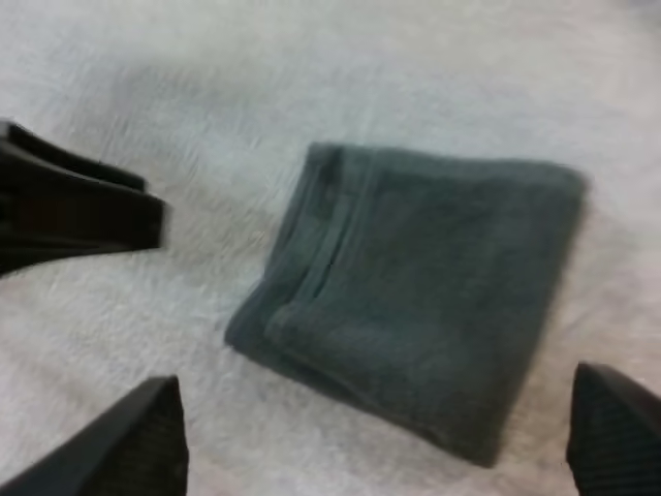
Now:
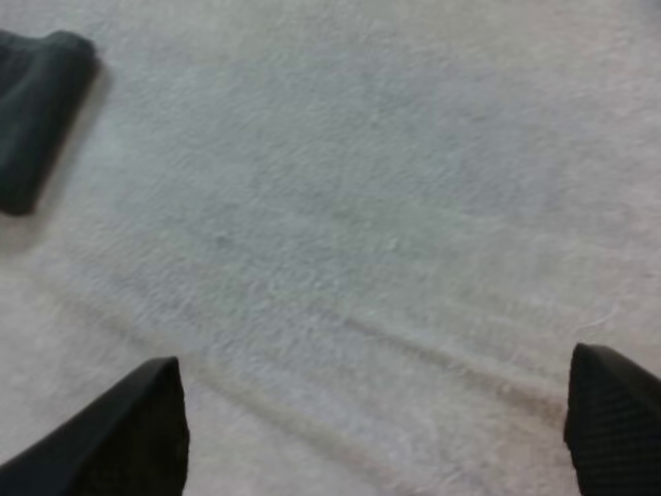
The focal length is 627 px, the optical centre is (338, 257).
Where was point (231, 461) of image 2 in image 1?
out of view
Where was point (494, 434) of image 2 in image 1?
out of view
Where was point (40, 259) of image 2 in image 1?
out of view
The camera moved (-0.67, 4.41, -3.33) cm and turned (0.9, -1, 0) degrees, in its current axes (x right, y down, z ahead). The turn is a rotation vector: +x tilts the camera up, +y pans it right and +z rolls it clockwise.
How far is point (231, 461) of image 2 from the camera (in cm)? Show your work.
Match in image 1: out of view, so can't triangulate
Depth ≈ 38.3 cm
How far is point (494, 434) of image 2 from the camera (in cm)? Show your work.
Match in image 1: out of view, so can't triangulate
Depth ≈ 33.8 cm
